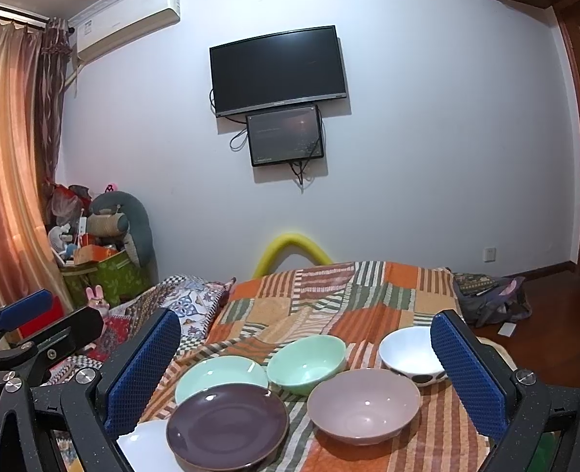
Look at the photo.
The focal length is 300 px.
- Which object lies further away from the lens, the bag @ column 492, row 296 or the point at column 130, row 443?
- the bag @ column 492, row 296
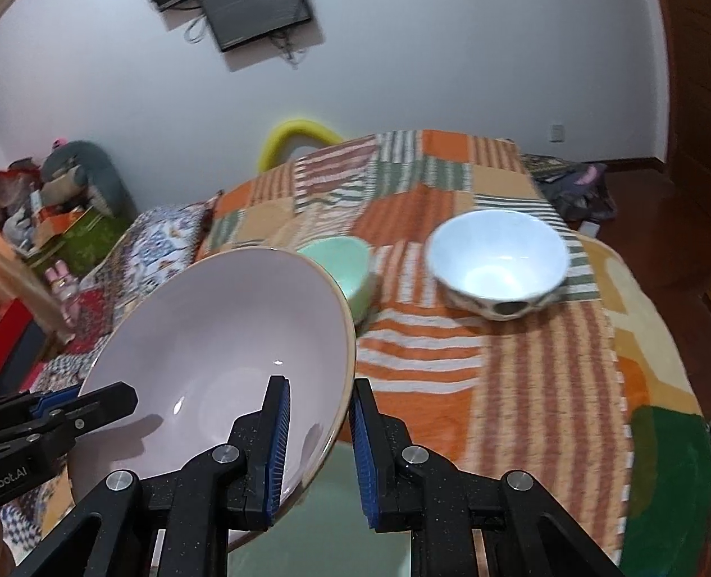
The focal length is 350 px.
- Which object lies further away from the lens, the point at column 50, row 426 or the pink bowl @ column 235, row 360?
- the pink bowl @ column 235, row 360
